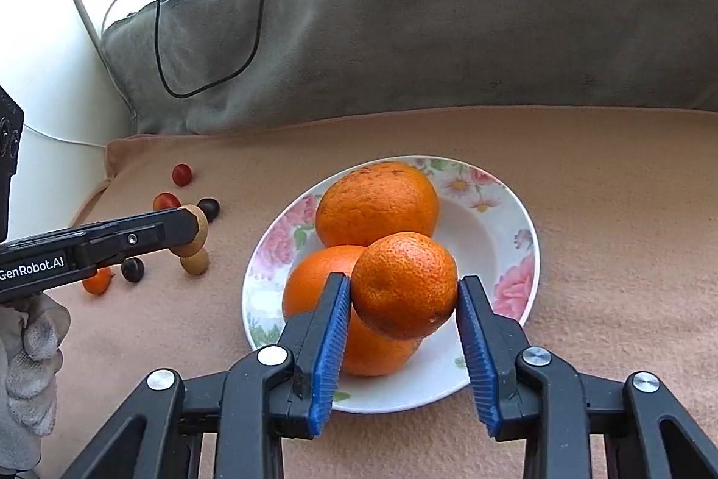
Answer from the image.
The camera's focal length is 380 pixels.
1. Tell me how wide the smaller orange fruit at (405, 279) is.
a. 0.033 m b. 0.008 m c. 0.016 m
a
2. Give me the direct distance from the white floral plate at (486, 230) to the smaller orange fruit at (405, 279).
a. 0.332 m b. 0.205 m c. 0.127 m d. 0.538 m
c
3. Quick one: depth of the white floral plate?
a. 0.225 m b. 0.358 m
a
